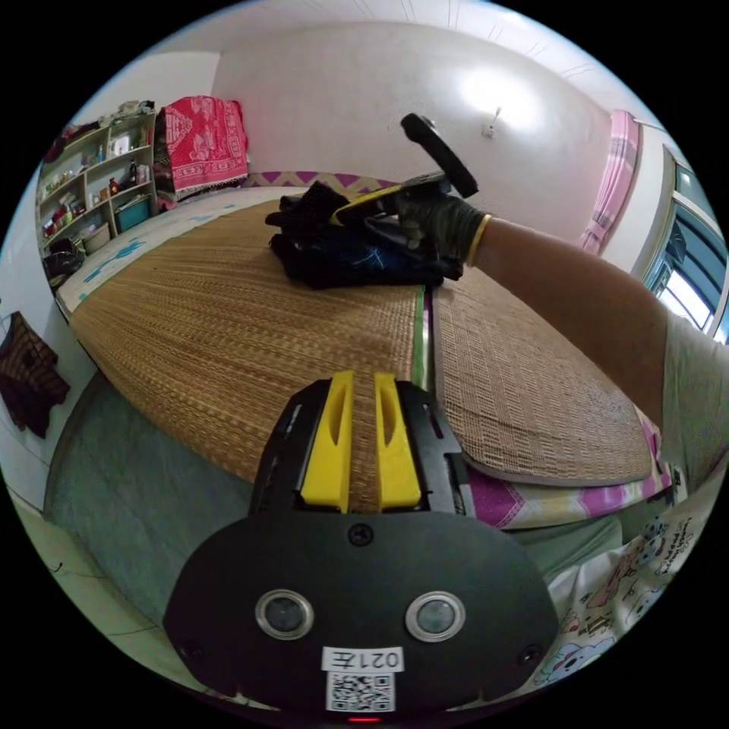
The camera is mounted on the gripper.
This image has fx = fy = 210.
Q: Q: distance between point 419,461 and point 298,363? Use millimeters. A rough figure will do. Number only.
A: 204
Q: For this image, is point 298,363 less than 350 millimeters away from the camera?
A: yes
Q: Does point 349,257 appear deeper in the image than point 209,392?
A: yes
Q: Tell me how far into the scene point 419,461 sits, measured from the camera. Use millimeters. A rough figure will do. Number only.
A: 72
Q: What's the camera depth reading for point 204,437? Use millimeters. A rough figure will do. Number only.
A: 176
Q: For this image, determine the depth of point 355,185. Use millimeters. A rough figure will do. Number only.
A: 1431
